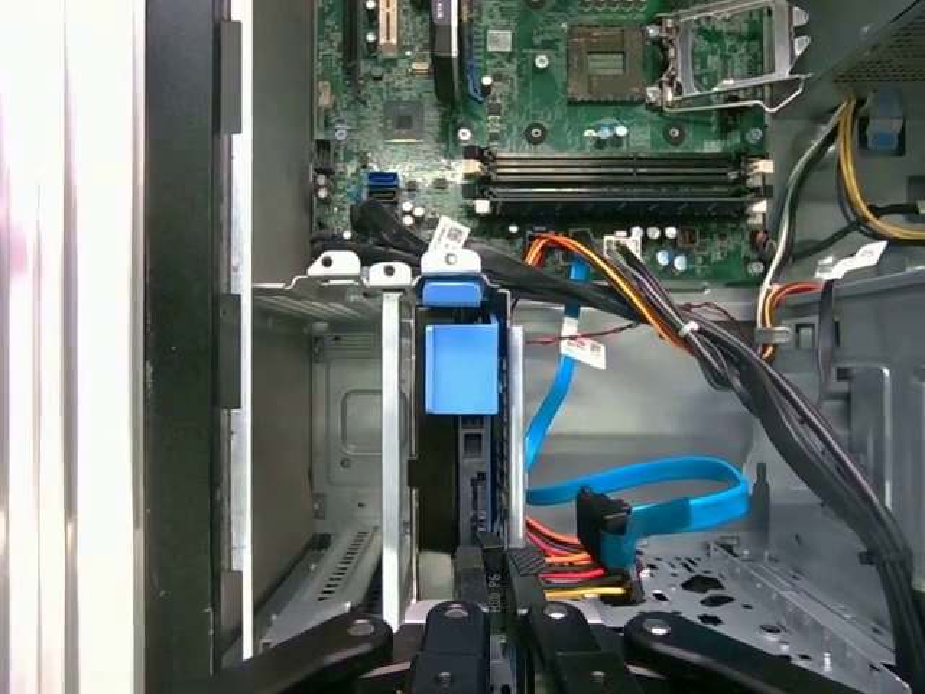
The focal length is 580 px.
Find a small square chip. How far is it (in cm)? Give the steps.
Position in the image: (402, 116)
Endpoints: (383, 120), (422, 120)
Span in the image = 422 - 383 = 39 px
Real span ≈ 2.1 cm
Distance from the camera = focal length × real span / span in the image = 580 × 2.1 / 39 = 31.2 cm
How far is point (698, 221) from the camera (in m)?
0.31
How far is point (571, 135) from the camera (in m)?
0.31
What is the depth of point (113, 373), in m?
0.33
